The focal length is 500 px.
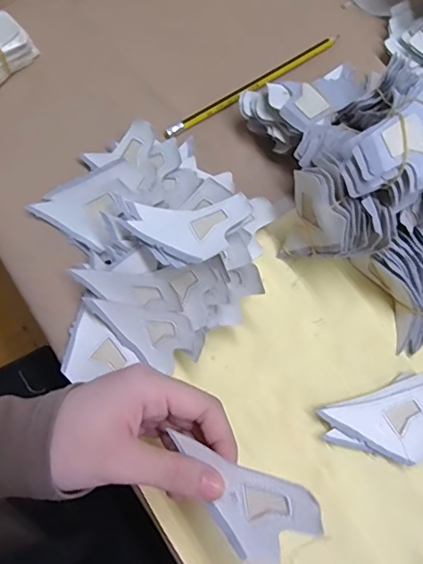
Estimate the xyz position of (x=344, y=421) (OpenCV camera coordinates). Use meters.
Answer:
(0.092, 0.096, 0.347)

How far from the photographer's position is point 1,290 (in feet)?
3.800

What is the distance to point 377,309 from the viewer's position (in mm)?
376

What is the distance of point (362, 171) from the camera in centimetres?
29.0

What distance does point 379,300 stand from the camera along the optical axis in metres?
0.377

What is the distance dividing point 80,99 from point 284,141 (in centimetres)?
18.3

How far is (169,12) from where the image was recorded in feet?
1.456

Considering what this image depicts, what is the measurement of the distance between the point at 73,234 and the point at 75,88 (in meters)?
0.143

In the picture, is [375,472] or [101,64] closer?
[375,472]

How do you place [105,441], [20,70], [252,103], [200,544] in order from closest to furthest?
[105,441], [200,544], [252,103], [20,70]

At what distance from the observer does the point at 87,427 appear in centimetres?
25.6

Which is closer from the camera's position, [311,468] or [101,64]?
[311,468]

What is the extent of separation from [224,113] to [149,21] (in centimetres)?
11.9

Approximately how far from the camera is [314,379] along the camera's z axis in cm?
36.6

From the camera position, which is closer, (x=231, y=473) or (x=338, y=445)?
(x=231, y=473)

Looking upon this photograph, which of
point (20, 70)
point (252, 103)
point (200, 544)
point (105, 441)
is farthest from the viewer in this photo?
point (20, 70)

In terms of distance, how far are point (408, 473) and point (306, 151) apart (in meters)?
0.235

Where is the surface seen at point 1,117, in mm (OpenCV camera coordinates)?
(-173, -136, 417)

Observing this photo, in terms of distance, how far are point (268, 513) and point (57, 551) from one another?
23.1 cm

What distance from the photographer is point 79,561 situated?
43.7 cm

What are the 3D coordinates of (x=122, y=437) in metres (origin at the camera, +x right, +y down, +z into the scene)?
(-0.043, 0.077, 0.254)

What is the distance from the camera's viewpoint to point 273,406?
1.179 feet

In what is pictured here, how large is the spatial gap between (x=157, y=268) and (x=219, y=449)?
0.413 feet
